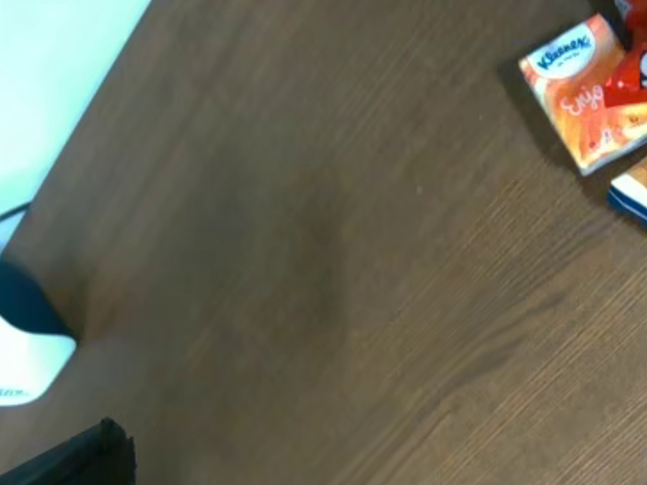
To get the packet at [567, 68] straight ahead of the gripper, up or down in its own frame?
Up

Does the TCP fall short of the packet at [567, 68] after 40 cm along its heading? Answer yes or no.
No

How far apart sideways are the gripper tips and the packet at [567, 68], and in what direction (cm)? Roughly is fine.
9 cm right

